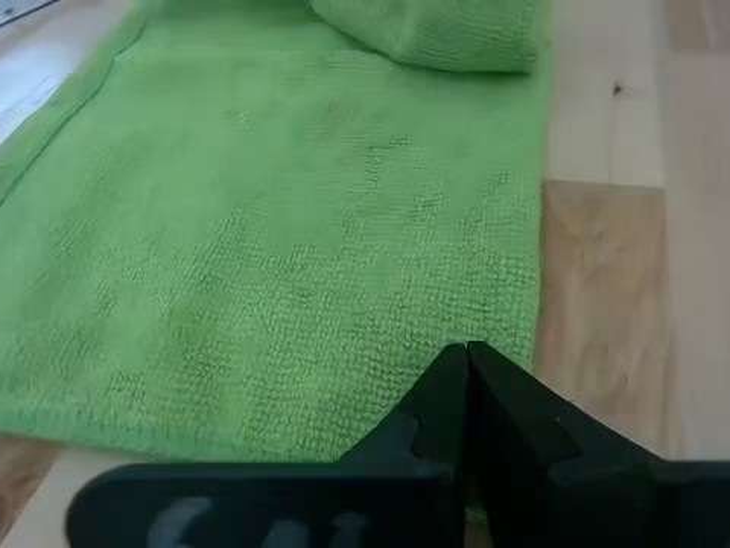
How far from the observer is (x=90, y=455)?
0.118 meters

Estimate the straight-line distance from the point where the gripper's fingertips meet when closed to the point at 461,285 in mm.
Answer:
24

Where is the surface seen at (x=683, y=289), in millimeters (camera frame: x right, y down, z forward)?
(79, 4, 115)

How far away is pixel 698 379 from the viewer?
101mm

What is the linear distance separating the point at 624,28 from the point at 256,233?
0.557ft

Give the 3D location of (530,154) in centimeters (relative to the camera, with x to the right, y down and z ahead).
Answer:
(5.1, -3.7, 14.9)

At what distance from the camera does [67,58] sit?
0.249m

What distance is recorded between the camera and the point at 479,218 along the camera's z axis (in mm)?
136

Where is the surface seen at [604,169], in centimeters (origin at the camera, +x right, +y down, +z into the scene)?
(7.4, -3.2, 14.4)

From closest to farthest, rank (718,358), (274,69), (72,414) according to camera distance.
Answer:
(718,358) < (72,414) < (274,69)

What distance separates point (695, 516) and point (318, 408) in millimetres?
87

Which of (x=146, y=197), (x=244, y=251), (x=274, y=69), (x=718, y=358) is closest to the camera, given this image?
(x=718, y=358)

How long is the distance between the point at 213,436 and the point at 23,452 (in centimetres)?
4.7

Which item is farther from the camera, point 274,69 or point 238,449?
point 274,69

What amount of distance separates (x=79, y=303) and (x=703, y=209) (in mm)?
175

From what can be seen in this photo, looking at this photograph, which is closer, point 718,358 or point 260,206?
point 718,358

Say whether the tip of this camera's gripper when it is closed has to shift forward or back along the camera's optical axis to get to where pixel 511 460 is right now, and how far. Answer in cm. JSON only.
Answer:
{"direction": "back", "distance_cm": 3.9}

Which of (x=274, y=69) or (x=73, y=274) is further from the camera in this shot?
(x=274, y=69)

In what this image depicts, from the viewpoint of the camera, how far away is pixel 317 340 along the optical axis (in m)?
0.122

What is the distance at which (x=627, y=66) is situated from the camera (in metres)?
0.175

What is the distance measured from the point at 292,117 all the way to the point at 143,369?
0.099 metres

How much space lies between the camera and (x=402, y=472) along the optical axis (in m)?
0.035

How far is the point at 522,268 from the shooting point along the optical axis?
0.404 ft

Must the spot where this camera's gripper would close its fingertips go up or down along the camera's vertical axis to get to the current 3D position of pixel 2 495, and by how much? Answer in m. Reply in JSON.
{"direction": "down", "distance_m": 0.029}

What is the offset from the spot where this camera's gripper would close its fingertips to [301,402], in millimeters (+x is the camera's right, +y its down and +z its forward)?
(-36, 9, 6)

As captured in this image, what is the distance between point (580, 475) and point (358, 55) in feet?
0.599

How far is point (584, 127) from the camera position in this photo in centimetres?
15.8
